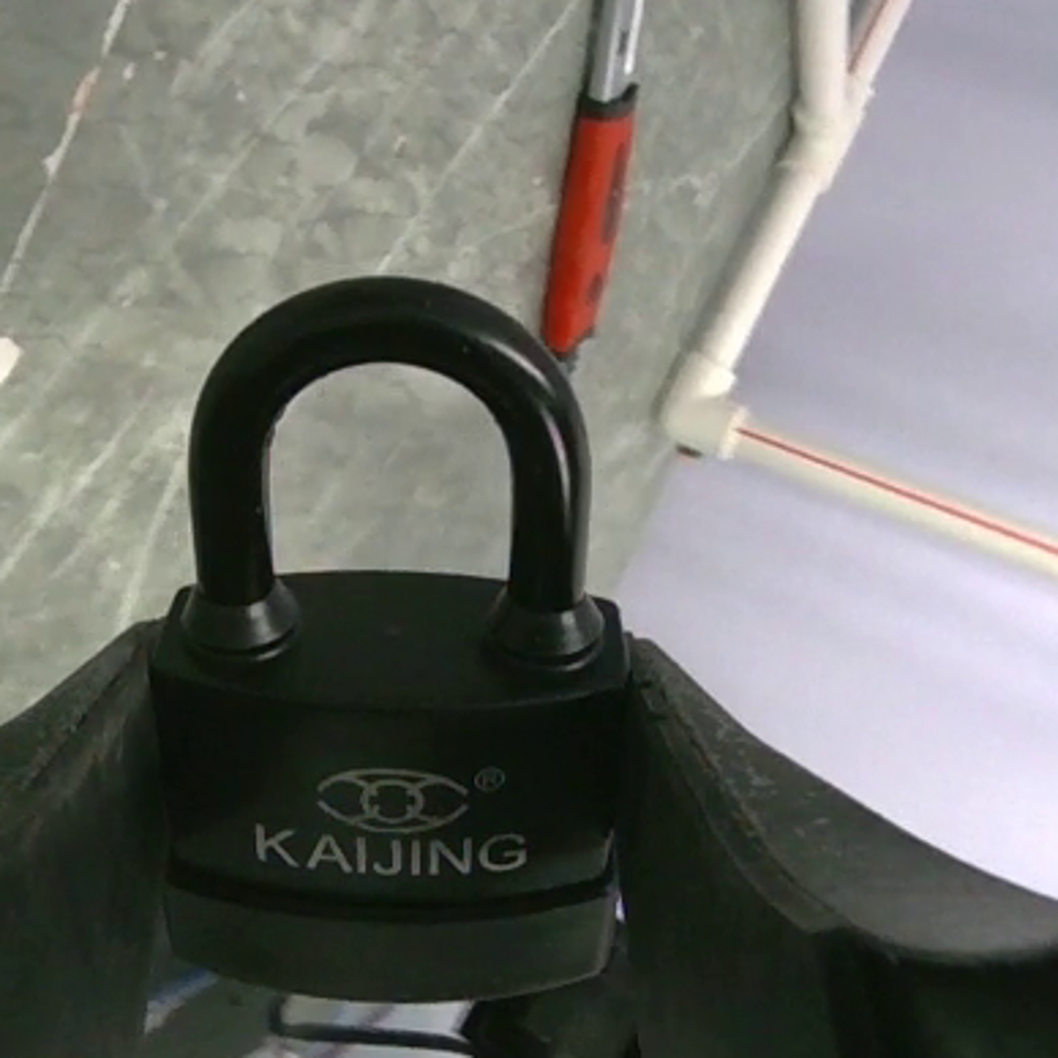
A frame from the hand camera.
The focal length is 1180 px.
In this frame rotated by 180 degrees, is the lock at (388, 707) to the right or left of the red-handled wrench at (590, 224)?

right

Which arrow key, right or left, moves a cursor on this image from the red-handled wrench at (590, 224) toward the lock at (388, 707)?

left

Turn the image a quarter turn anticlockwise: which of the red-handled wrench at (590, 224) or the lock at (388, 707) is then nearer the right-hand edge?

the lock

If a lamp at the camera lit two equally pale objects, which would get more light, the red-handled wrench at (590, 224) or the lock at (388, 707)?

the lock

